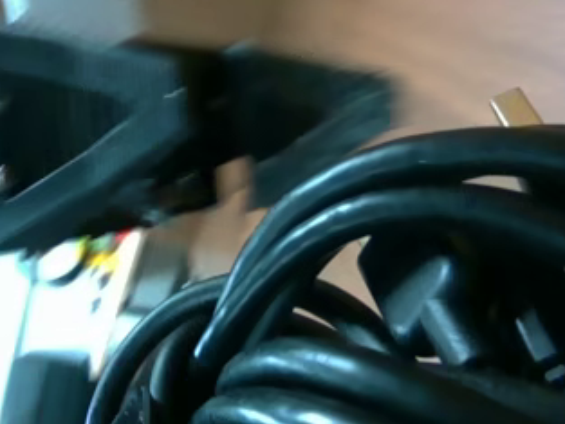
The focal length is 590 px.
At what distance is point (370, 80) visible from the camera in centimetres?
19.5

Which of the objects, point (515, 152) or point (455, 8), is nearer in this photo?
point (515, 152)

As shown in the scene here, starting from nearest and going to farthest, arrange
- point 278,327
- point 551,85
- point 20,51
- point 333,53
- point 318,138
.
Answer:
point 278,327 → point 20,51 → point 318,138 → point 551,85 → point 333,53

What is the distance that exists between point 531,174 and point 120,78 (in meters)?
0.090

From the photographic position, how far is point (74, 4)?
193 mm

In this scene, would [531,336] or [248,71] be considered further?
[248,71]

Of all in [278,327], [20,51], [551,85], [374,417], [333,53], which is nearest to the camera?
[374,417]

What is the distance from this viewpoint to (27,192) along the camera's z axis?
146mm

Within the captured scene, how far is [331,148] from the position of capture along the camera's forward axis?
0.202 metres

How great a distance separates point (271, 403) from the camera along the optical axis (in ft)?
0.244

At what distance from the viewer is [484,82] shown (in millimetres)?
424

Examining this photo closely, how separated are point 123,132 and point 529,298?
0.090 m

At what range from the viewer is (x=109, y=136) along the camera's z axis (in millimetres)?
135

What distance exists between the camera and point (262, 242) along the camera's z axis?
0.091 m

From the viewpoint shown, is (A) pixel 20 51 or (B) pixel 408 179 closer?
(B) pixel 408 179

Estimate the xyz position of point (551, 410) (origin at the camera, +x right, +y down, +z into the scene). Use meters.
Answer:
(0.029, 0.022, 0.068)

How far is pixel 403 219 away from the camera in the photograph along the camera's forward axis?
81 mm

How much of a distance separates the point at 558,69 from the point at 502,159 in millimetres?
326

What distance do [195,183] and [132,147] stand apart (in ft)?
0.290

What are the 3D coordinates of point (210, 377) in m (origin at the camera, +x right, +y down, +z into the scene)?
(-0.012, 0.027, 0.093)

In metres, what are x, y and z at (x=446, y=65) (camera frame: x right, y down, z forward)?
(0.124, -0.113, 0.469)

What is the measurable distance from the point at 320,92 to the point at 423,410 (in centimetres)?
14.7

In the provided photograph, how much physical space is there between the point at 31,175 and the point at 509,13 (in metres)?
0.369
